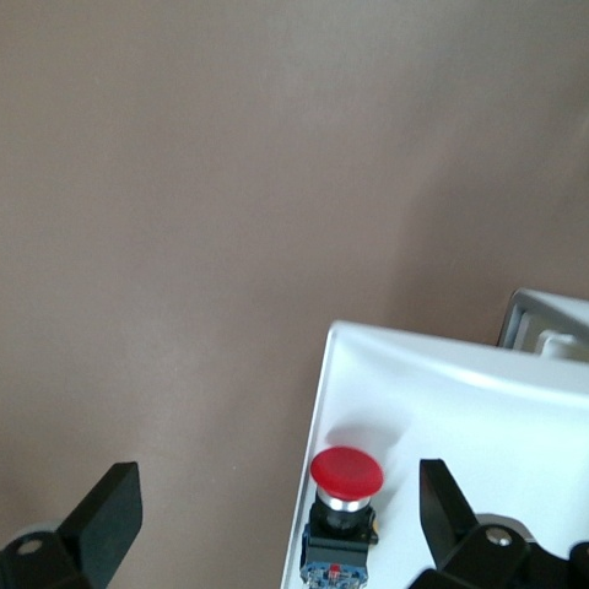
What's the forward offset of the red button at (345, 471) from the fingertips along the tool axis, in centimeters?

Roughly 7.5 cm ahead of the tips.

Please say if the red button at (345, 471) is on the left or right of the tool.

From what I can see, right.

